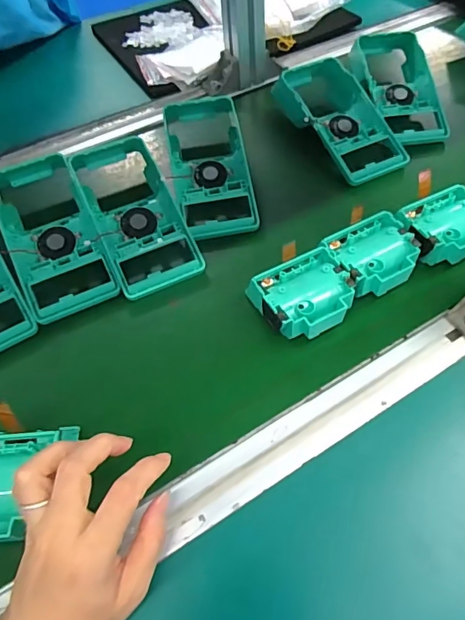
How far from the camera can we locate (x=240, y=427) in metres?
0.364

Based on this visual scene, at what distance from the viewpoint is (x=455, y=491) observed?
0.312m

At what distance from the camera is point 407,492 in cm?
31.7

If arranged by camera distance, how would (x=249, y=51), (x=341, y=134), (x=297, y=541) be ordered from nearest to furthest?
(x=297, y=541) → (x=341, y=134) → (x=249, y=51)

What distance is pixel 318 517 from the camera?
1.054 ft

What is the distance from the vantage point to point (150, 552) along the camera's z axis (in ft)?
0.900

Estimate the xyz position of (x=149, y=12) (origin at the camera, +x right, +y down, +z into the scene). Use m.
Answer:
(-0.132, -0.481, 0.743)

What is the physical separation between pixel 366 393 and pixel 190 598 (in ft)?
0.613

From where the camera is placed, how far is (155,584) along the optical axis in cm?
30.1

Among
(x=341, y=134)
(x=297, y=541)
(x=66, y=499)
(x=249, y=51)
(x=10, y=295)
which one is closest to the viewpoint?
(x=66, y=499)

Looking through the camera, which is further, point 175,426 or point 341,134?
point 341,134

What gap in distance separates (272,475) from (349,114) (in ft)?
1.428

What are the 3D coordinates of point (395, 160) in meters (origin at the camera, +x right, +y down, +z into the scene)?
(0.185, -0.169, 0.506)

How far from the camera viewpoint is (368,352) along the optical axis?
38.8 centimetres

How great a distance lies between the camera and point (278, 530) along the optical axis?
319 millimetres

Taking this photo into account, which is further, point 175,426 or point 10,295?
point 10,295

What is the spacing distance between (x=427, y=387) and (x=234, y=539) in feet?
0.605

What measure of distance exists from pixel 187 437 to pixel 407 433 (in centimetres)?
16.7

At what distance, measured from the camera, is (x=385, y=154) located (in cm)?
53.8

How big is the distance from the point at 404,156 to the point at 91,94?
0.571 metres

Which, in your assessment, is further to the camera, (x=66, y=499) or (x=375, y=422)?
(x=375, y=422)

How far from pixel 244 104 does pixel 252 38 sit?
86mm

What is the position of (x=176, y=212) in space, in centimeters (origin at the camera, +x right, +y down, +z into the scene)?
(-5.5, -9.8, 46.7)
